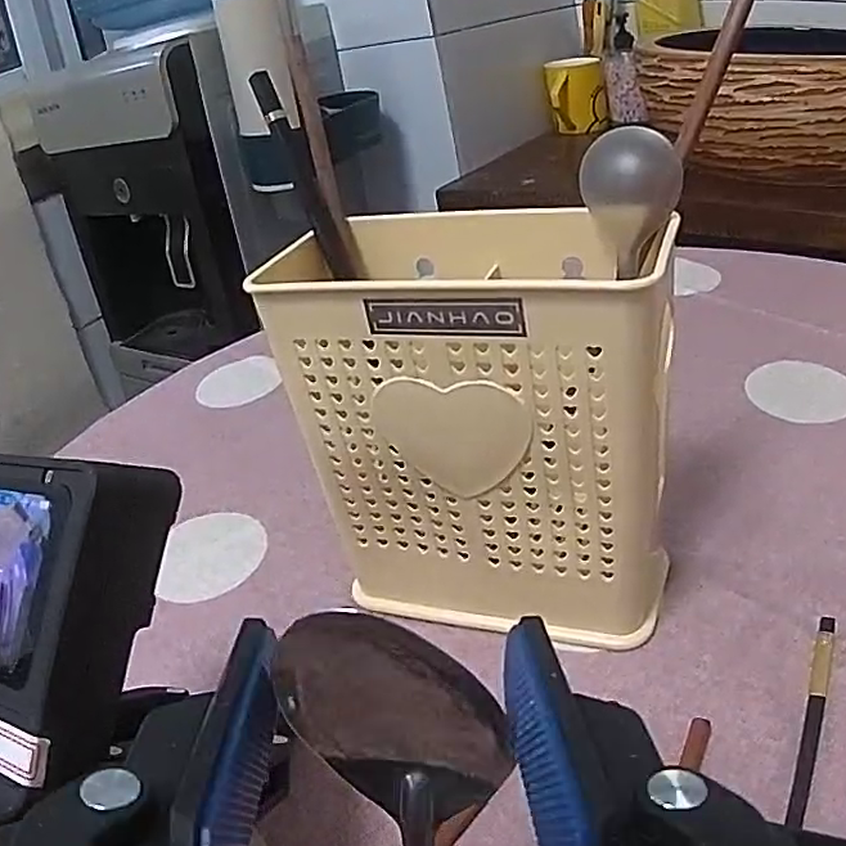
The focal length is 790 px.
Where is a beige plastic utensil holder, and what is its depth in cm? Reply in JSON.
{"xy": [475, 400], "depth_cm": 25.3}
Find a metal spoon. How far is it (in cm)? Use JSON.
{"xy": [368, 696], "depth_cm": 11.8}
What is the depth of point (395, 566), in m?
0.318
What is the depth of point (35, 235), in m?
1.022
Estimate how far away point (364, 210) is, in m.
1.078
